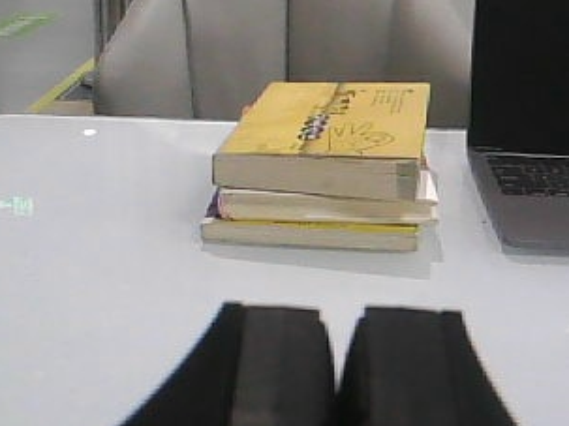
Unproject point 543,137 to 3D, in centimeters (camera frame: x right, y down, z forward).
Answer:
(23.5, -6.8, 82.2)

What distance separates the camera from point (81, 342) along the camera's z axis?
52.7 centimetres

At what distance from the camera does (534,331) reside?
54.3cm

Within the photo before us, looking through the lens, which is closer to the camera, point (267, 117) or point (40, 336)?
point (40, 336)

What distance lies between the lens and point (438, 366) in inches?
4.04

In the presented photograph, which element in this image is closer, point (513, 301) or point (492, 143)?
point (513, 301)

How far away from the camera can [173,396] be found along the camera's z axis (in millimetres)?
96

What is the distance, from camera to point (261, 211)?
64.5cm

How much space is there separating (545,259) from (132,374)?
30.0 centimetres

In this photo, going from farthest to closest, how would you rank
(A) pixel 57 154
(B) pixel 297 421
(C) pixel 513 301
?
(A) pixel 57 154 → (C) pixel 513 301 → (B) pixel 297 421

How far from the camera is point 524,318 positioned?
0.559 m

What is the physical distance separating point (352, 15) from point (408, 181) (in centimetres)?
58.1

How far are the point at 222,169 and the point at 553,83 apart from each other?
34.1 centimetres

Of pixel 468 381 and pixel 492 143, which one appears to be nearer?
pixel 468 381

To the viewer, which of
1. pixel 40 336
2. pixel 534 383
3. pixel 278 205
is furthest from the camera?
pixel 278 205

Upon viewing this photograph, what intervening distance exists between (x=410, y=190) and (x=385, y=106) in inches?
5.33

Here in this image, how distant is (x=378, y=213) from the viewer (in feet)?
2.102

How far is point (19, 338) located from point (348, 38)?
0.735 metres

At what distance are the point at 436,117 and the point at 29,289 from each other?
0.646 metres

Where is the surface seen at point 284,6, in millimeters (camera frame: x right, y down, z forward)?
(0, -267, 1182)

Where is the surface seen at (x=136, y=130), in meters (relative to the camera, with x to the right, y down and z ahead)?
(-0.142, -0.080, 0.891)

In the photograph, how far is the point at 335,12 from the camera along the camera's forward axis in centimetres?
116.3

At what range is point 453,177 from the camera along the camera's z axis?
0.788 metres
